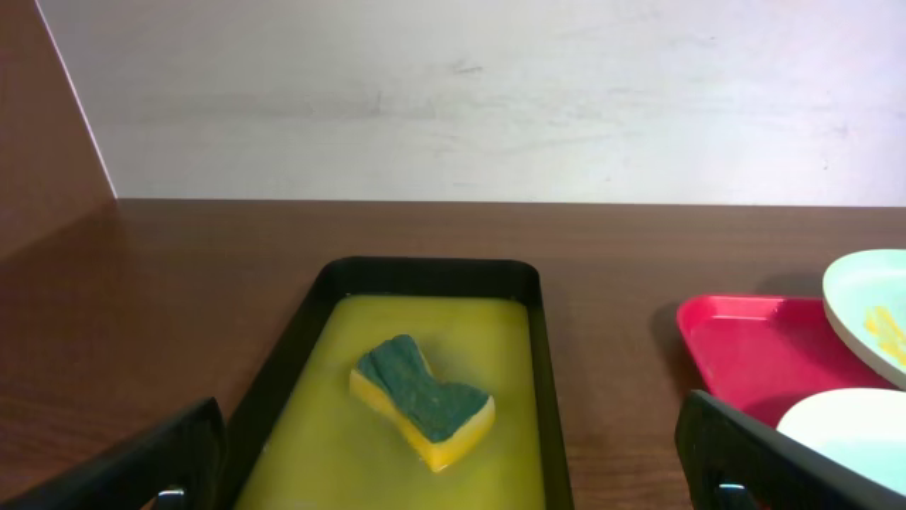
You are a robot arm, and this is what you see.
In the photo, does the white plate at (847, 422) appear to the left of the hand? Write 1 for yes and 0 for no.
0
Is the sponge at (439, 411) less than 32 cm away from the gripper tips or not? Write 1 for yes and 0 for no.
1
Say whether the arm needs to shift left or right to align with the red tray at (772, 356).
right
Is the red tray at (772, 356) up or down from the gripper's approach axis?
down
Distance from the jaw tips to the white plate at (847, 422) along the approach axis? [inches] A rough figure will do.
around 5 in
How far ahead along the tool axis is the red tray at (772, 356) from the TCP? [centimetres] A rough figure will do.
around 21 cm
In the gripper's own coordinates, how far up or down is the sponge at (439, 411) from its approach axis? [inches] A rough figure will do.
down 5 in
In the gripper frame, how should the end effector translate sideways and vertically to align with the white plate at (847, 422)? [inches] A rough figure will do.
right 10 in / down 6 in
